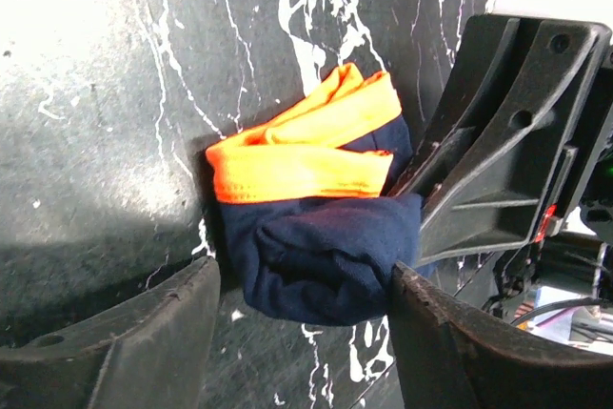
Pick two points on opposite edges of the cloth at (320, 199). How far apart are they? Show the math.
True size: about 8.7 cm
Edges: (298, 103), (349, 325)
Size in the image = sqrt((349 - 298)^2 + (325 - 103)^2) = 228 px
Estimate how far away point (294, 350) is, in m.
0.192
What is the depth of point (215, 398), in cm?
16.2
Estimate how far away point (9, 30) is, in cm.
9.9
